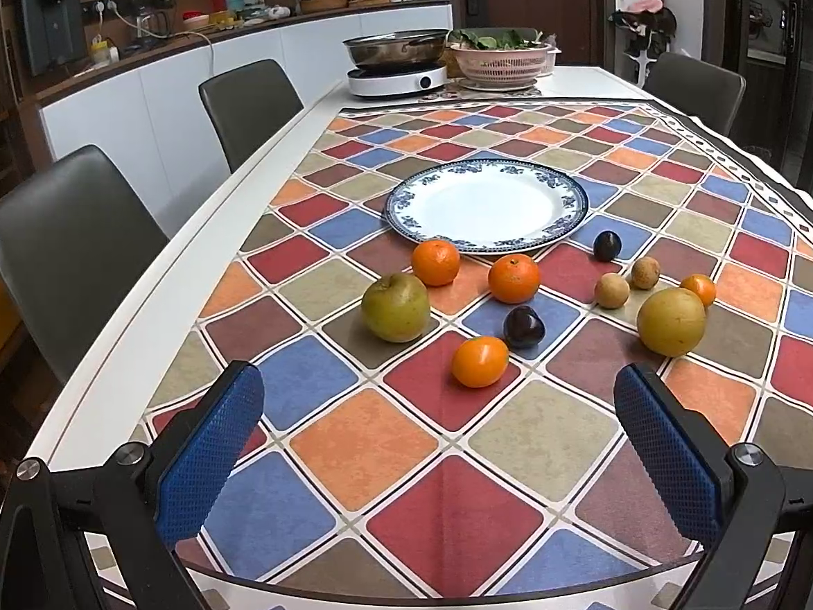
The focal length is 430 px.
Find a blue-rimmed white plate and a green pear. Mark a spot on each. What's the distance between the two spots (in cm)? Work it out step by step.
Blue-rimmed white plate: at (503, 206), depth ≈ 45.8 cm
Green pear: at (395, 303), depth ≈ 28.0 cm
Gap across the image ≈ 12.7 cm
Depth gap = 45.8 - 28.0 = 17.8 cm
Total distance = sqrt(gap across the image^2 + depth gap^2) = sqrt(12.7^2 + 17.8^2) = 21.9 cm
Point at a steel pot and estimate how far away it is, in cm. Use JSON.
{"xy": [410, 46], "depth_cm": 87.7}
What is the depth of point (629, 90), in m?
0.974
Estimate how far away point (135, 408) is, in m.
0.243
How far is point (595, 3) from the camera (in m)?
2.175
